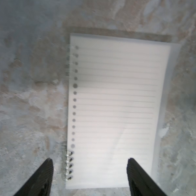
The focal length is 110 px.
How far in the gripper's pointing direction does the lined notebook at (115, 110) lie beyond the fingertips?
1) 9 centimetres
2) 15 centimetres
Answer: 1)
Do we move right or left to line up with the lined notebook at (115, 110)?
1) left
2) right
Answer: 2)
